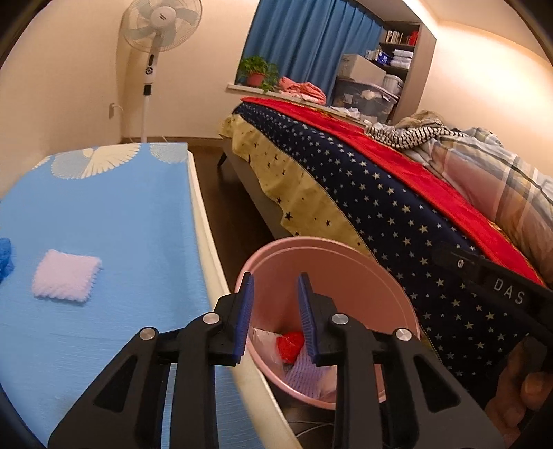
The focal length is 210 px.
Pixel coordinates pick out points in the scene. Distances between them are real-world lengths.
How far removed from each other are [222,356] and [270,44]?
2.403 m

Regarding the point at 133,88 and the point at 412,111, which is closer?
the point at 133,88

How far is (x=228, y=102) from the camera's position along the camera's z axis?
52.12 inches

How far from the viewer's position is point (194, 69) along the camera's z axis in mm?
1050

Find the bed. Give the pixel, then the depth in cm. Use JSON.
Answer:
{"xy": [396, 207], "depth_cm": 28.2}

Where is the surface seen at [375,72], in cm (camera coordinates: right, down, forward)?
(114.1, -177.4, 179.8)

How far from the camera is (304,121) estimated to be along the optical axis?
52.0 centimetres

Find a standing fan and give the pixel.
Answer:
[156,35]

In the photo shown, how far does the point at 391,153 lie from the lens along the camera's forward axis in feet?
1.224

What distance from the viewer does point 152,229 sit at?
238mm

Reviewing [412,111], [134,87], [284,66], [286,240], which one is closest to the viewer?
[286,240]

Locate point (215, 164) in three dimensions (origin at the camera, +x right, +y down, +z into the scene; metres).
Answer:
(-0.383, -0.386, 1.267)

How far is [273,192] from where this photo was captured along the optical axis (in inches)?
22.94

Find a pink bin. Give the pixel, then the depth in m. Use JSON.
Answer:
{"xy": [311, 242], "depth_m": 0.325}

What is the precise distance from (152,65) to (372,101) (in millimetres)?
2012

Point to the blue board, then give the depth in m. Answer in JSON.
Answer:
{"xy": [120, 213], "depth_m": 0.244}

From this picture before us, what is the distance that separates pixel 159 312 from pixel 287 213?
365 millimetres

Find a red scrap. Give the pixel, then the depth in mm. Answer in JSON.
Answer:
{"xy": [290, 343], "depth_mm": 383}

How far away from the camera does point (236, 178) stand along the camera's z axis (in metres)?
1.192

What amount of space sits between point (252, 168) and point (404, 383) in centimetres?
75.3

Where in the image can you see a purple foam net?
(304,373)

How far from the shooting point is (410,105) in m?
1.877

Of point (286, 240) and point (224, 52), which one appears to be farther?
point (224, 52)
